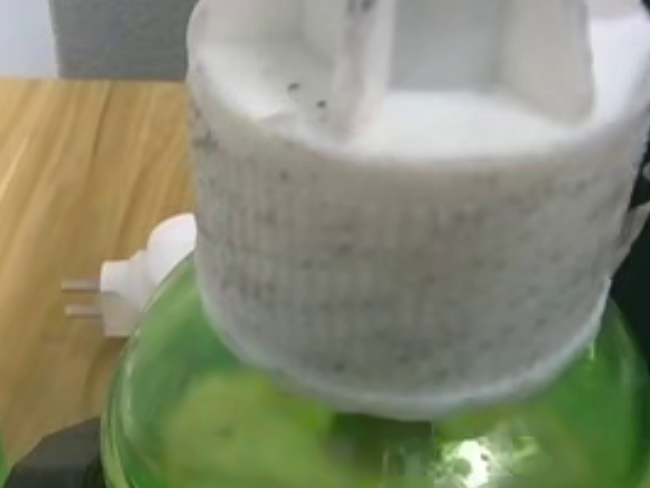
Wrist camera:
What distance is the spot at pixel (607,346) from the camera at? Depth: 6.8 centimeters.
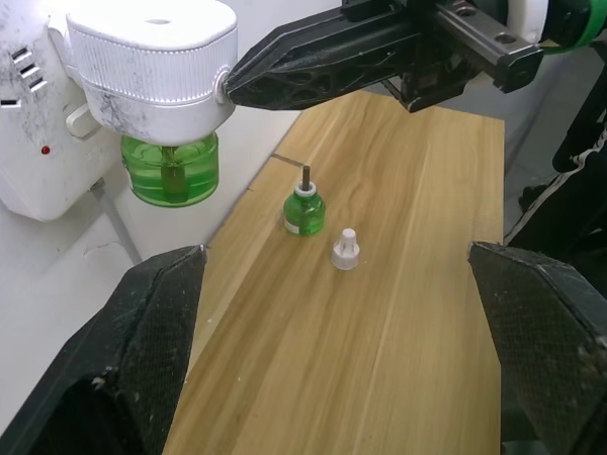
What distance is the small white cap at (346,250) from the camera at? Depth: 37.7 centimeters.
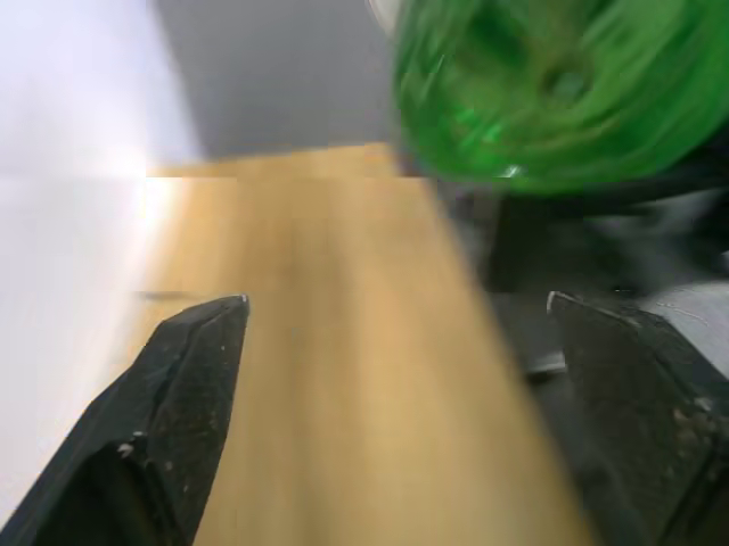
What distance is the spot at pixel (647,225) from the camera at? Depth: 83.8 centimeters.
